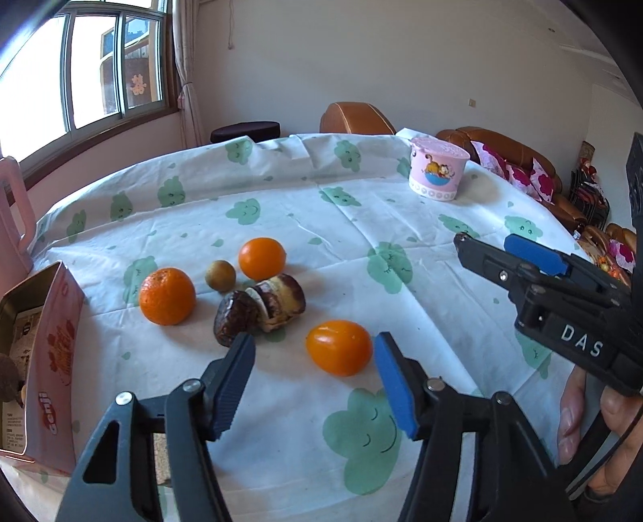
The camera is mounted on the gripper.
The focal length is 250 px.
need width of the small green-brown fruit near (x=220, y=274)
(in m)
around 0.026 m
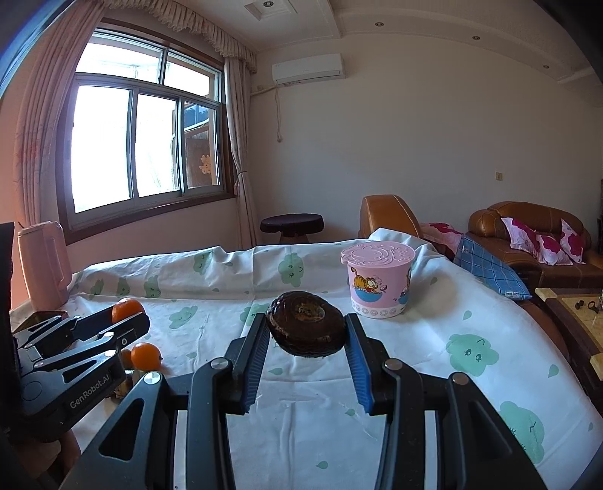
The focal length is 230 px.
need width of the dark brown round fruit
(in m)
around 0.038 m
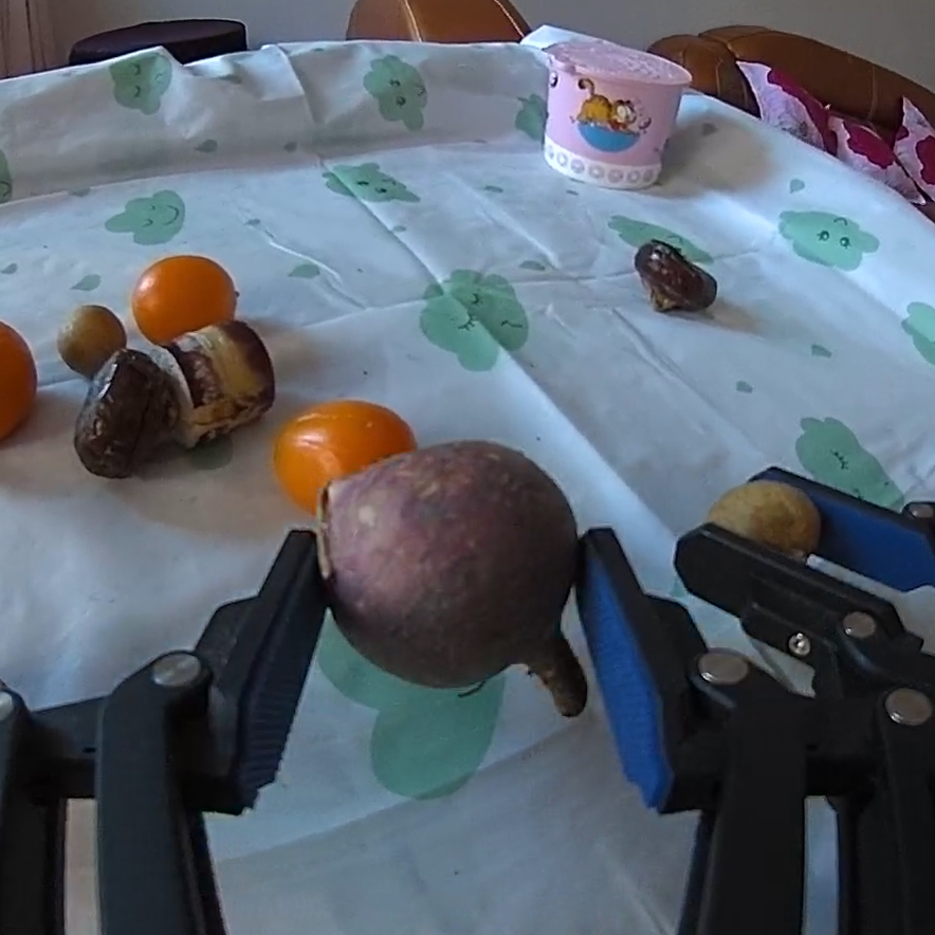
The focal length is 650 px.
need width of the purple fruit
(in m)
around 0.043 m
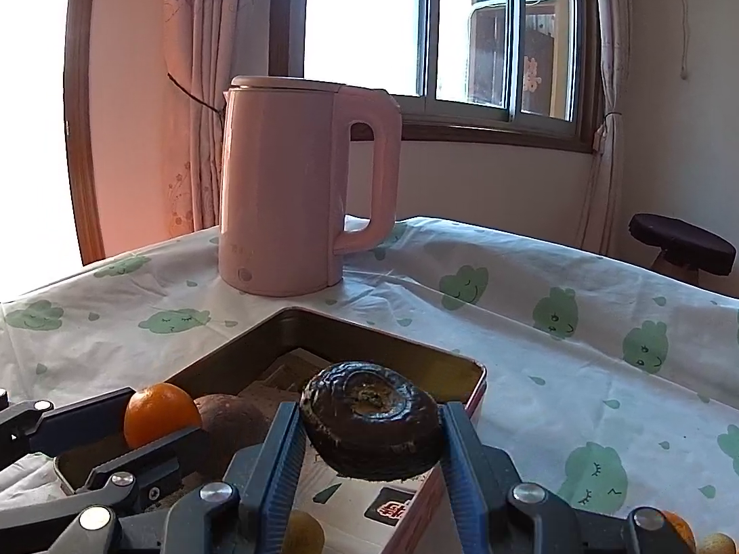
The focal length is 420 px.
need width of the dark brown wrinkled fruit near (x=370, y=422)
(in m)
around 0.037 m
